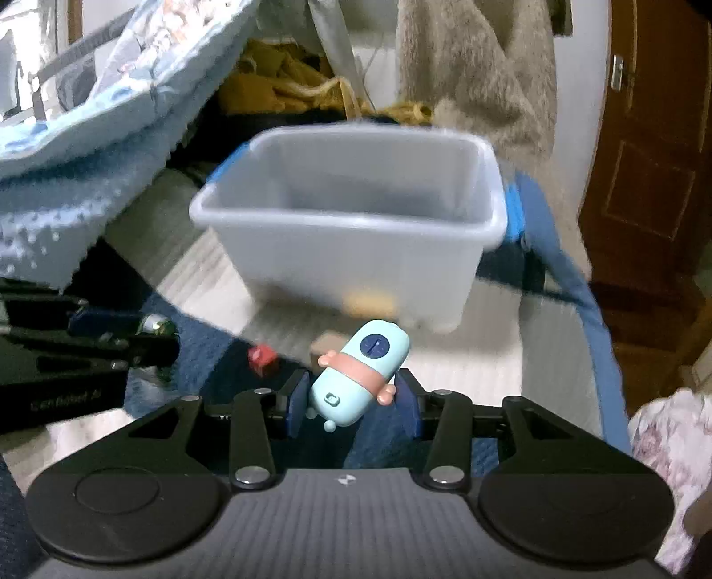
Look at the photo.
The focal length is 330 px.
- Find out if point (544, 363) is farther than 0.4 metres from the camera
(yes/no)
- no
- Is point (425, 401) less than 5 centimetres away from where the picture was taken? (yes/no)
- no
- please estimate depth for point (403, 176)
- Close to 36.7 centimetres.
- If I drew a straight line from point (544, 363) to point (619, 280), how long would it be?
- 141.9 centimetres
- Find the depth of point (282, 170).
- Around 39.2 centimetres.
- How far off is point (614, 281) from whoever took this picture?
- Somewhere near 117.4 centimetres.
